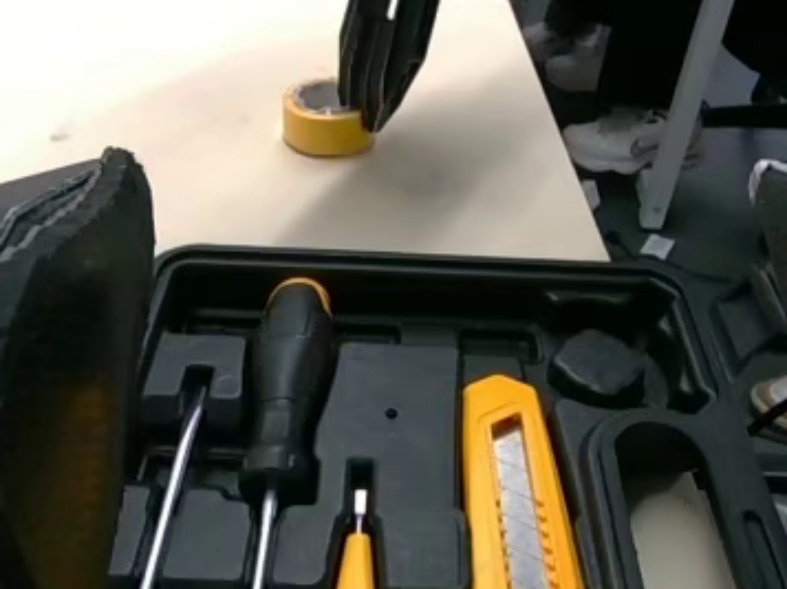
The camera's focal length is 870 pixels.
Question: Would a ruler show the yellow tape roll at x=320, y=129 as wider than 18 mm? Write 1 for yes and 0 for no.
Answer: 1

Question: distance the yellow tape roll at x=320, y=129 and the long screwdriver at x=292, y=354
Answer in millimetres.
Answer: Roughly 160 mm.

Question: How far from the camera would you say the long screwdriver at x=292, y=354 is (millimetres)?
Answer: Estimated at 269 mm.

